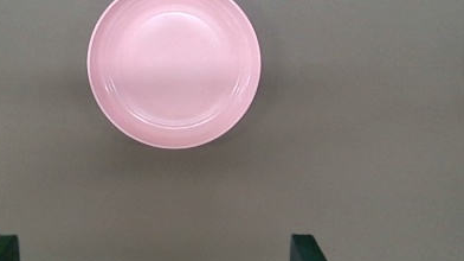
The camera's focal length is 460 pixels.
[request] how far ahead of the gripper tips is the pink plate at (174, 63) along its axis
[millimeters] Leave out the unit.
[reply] 384
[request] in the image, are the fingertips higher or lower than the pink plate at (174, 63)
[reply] lower
